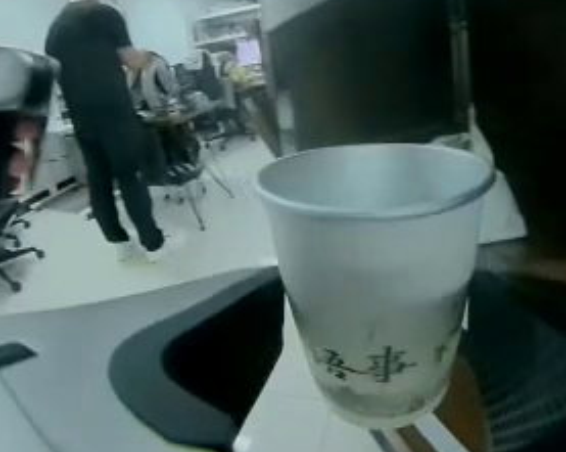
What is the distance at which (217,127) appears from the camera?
387.6cm

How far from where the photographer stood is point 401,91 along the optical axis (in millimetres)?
524

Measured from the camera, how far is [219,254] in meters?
1.710

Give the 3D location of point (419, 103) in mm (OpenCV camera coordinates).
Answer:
(272, -239, 544)

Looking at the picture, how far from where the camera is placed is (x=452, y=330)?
3.49 inches

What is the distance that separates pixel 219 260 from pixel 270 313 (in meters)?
1.600

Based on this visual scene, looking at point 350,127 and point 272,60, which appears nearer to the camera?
point 272,60

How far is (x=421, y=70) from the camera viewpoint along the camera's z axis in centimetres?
51.8

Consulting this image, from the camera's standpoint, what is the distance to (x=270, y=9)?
14.26 inches

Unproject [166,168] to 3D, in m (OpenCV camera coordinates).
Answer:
(-0.941, -0.414, 2.512)

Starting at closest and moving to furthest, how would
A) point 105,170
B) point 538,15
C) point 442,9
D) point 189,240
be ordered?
point 538,15 < point 442,9 < point 105,170 < point 189,240

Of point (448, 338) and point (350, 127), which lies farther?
point (350, 127)

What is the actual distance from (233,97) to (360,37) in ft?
10.650

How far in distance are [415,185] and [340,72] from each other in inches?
18.14

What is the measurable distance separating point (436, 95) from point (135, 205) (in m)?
1.485

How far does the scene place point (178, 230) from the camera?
2.027m

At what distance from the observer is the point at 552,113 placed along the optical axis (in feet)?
1.179
